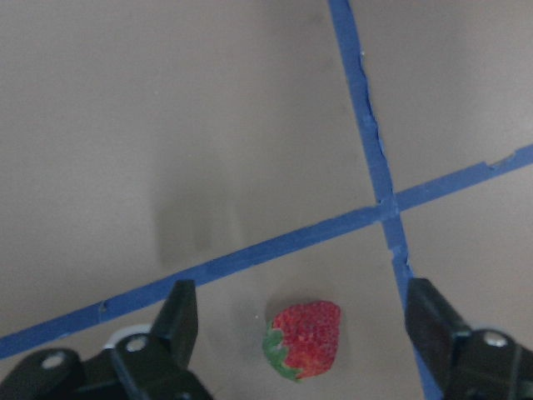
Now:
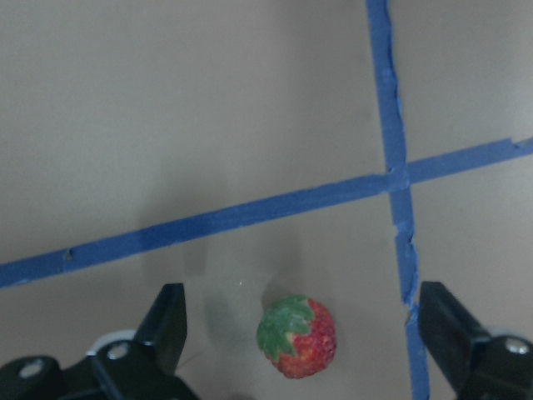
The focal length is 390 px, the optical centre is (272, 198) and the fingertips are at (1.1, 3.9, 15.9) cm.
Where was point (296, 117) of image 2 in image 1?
[291, 165]
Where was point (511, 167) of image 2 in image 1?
[490, 187]
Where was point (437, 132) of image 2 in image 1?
[418, 164]
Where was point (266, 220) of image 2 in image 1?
[274, 257]
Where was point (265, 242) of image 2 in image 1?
[275, 277]
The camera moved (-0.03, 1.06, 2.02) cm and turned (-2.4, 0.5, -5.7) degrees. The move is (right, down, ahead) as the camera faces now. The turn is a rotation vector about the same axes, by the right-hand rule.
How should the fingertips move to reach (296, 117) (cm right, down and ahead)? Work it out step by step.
Match in image 1: (291, 165)
Lens distortion: small
With the camera's turn undone = (291, 165) rotated by (2.4, -0.5, 5.7) degrees = (292, 150)
Disparity in y = 150 - 117 = 33 px
Pixels from centre = 150 - 198 = -48 px
Depth = (focal length × move down - pixels from centre × move ahead) / disparity = (390 × 1.06 - (-48) × 2.02) / 33 = (413.4 - (-96.96)) / 33 = 510.36 / 33 = 15.5 cm
Right of the camera = (x - centre x) × depth / focal length = (296 - 272) × 15.5 / 390 = 1.0 cm
Down from the camera = (y - centre y) × depth / focal length = (117 - 198) × 15.5 / 390 = -3.2 cm
From the fingertips = (right, down, depth) - fingertips = (1.0, -3.2, 15.5) - (1.1, 3.9, 15.9) = (-0.1, -7.1, -0.4) cm
Is that point where the fingertips would close? no
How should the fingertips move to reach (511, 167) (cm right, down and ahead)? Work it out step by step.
Match in image 1: (490, 187)
Lens distortion: small
With the camera's turn undone = (490, 187) rotated by (2.4, -0.5, 5.7) degrees = (487, 192)
Disparity in y = 192 - 167 = 25 px
Pixels from centre = 192 - 198 = -6 px
Depth = (focal length × move down - pixels from centre × move ahead) / disparity = (390 × 1.06 - (-6) × 2.02) / 25 = (413.4 - (-12.12)) / 25 = 425.52 / 25 = 17.0 cm
Right of the camera = (x - centre x) × depth / focal length = (511 - 272) × 17.0 / 390 = 10.4 cm
Down from the camera = (y - centre y) × depth / focal length = (167 - 198) × 17.0 / 390 = -1.4 cm
From the fingertips = (right, down, depth) - fingertips = (10.4, -1.4, 17.0) - (1.1, 3.9, 15.9) = (9.3, -5.3, 1.1) cm
Is that point where the fingertips would close? no
